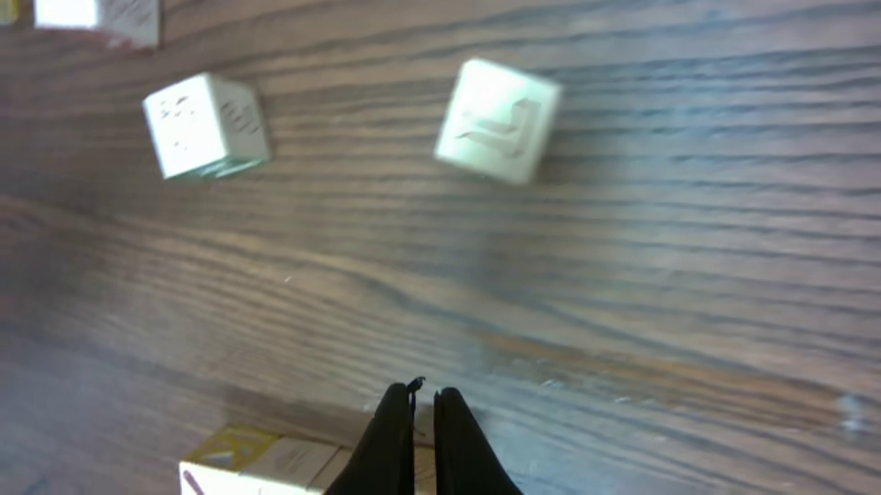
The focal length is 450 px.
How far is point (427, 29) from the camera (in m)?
0.163
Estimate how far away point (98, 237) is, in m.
0.221
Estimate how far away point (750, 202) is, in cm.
14.3
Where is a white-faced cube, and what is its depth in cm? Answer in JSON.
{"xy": [203, 112], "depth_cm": 15.9}
